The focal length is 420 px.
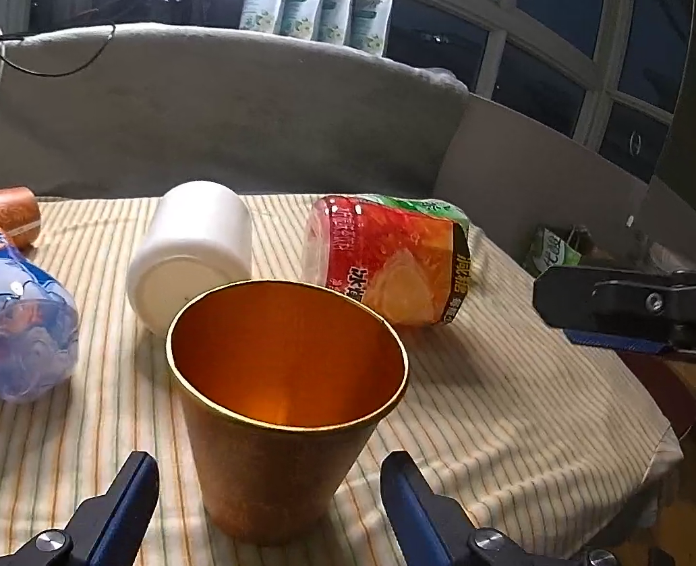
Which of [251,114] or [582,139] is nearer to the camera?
[251,114]

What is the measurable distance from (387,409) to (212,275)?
0.436 ft

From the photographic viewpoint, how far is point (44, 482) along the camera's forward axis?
127 mm

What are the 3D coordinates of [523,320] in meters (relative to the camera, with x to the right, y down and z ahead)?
(0.166, 0.029, 0.365)

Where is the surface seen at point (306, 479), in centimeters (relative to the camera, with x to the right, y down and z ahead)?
(-1.0, 5.5, 10.7)

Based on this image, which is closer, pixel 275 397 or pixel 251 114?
pixel 275 397

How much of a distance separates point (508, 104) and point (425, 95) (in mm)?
1223

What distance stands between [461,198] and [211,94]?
1.397ft

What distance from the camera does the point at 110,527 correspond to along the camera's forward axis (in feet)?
0.216

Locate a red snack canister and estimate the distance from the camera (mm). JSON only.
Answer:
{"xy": [388, 268], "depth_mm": 246}

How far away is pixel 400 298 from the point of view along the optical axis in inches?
10.04

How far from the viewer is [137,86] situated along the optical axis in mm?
400

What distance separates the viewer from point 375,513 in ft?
0.538

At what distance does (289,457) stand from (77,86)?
18.81 inches

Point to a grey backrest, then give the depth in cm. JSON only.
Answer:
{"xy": [158, 110], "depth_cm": 42.7}

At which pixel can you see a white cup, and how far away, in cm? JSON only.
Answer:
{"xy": [193, 253], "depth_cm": 20.0}

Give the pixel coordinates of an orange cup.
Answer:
(278, 420)

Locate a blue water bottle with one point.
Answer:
(5, 312)

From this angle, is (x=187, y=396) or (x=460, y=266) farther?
(x=460, y=266)

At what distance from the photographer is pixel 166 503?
141 mm

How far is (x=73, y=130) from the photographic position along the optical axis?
0.386 metres

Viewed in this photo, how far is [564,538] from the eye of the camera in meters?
0.181
